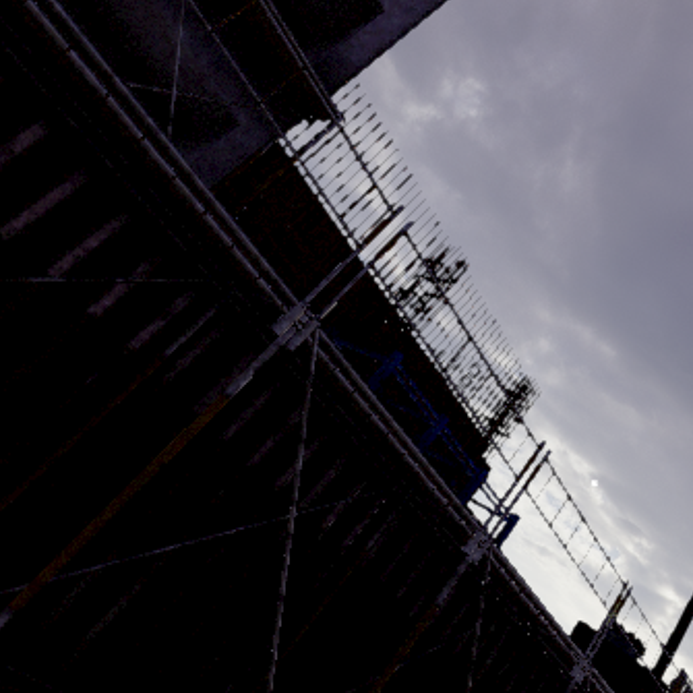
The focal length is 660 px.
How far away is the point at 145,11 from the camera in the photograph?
12.6m

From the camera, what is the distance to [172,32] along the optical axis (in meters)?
11.3

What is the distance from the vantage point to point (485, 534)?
8.24m

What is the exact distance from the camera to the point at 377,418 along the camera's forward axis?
22.6 ft

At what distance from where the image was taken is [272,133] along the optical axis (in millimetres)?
12595

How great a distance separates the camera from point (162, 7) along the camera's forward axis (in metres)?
11.1

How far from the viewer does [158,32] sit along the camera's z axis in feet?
42.4
